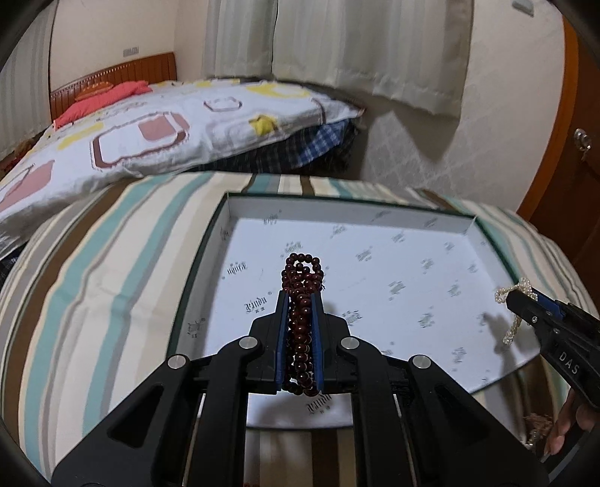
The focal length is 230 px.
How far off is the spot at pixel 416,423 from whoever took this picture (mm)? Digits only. 45
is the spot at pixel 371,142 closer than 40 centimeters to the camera Nope
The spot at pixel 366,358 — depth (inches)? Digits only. 2.7
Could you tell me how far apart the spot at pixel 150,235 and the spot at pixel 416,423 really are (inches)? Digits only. 10.9
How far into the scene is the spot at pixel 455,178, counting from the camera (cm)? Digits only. 68.3
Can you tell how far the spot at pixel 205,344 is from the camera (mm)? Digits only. 148
